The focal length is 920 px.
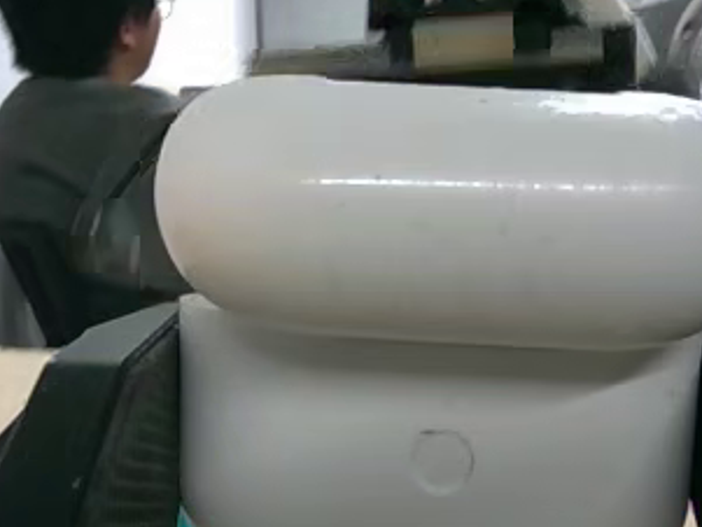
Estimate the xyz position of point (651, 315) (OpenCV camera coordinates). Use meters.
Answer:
(0.026, 0.005, 0.080)

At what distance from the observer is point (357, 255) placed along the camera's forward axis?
0.259 feet

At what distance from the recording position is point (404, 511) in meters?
0.087

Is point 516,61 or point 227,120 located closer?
point 227,120

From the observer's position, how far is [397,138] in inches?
3.21

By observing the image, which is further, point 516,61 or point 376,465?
point 516,61

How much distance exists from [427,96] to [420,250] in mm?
16

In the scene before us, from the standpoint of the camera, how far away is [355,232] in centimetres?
7.9

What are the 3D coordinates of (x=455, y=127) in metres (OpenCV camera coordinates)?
(0.009, -0.012, 0.082)

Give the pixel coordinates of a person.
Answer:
(71, 108)

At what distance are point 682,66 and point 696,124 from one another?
7.23 inches

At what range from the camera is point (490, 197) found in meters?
0.079

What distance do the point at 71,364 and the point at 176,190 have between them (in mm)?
18

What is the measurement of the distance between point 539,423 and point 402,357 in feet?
0.047

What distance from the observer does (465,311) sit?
0.081 meters

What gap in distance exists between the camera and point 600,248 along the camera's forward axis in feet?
0.256

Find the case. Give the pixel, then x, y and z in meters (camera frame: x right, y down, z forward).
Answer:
(444, 353), at (0.009, 0.008, 0.087)

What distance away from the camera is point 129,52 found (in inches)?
41.67
